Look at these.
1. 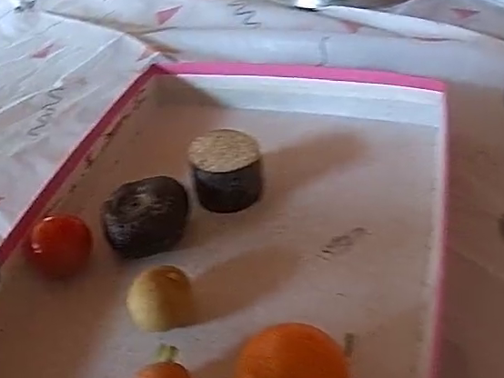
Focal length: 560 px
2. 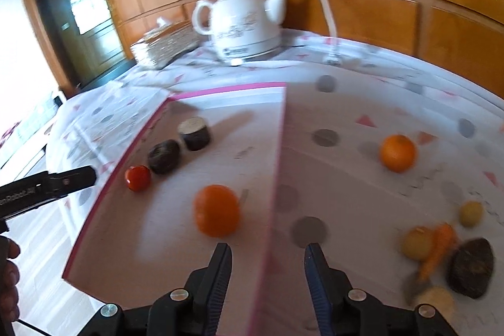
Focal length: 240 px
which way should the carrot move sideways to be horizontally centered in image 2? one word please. left
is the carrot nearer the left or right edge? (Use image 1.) left
